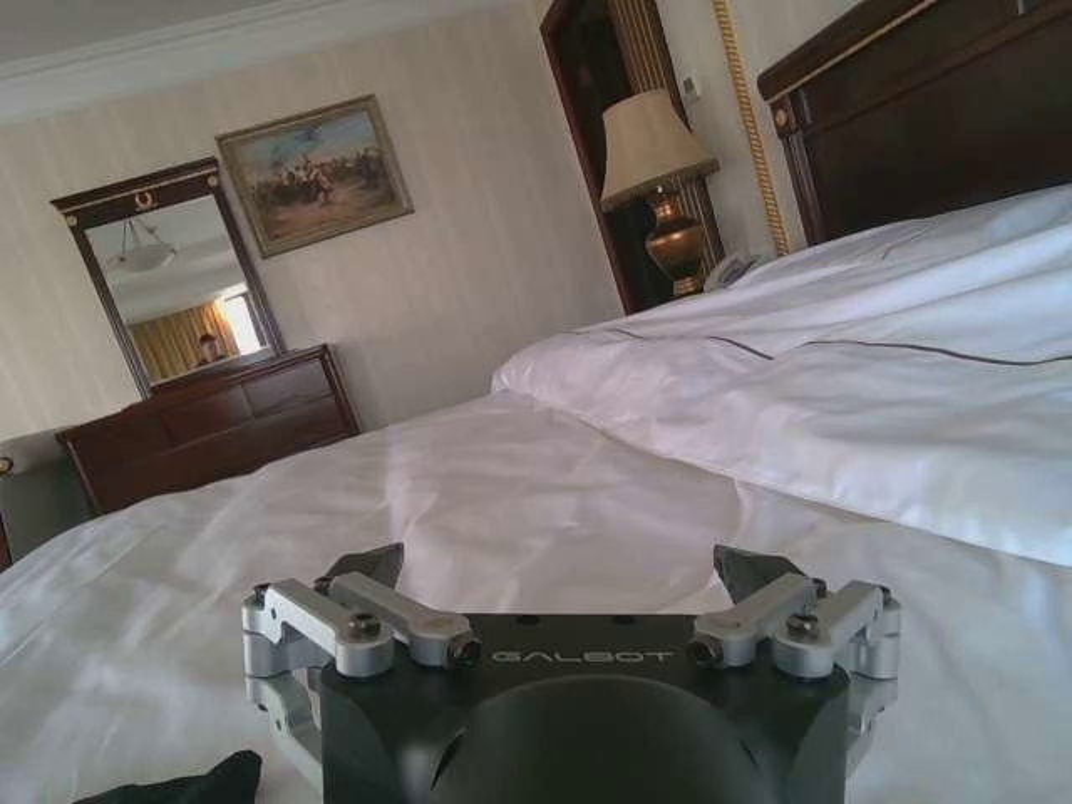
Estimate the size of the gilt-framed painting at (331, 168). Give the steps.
Actual size: about 79.3 cm
Edge pixels: (240, 197), (392, 150)
Size in the image = sqrt((392 - 240)^2 + (197 - 150)^2) = 159 px
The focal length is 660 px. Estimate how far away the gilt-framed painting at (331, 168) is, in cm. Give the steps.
Distance = focal length * actual size / size in the image = 660 * 79.3 / 159 = 329.2 cm
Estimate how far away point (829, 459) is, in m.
0.43
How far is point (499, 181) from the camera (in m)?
3.52
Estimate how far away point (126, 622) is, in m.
0.64
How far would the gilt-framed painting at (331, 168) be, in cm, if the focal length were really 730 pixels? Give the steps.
Distance = focal length * actual size / size in the image = 730 * 79.3 / 159 = 364.1 cm
